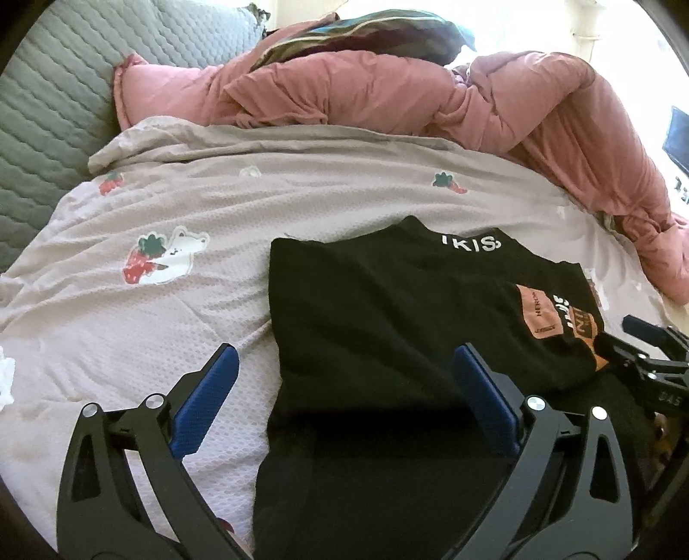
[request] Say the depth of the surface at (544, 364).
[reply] 16.1 centimeters
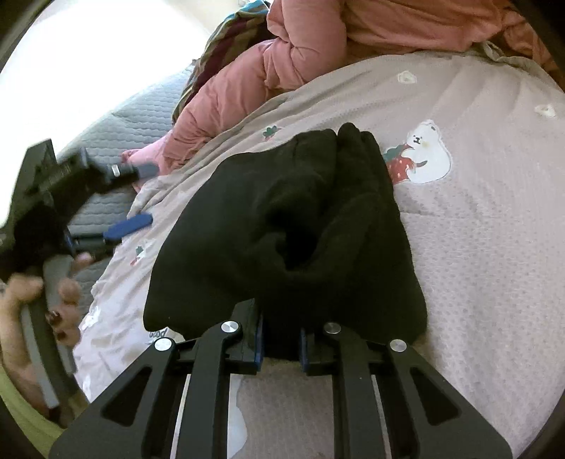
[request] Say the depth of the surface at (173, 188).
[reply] 62.9 centimeters
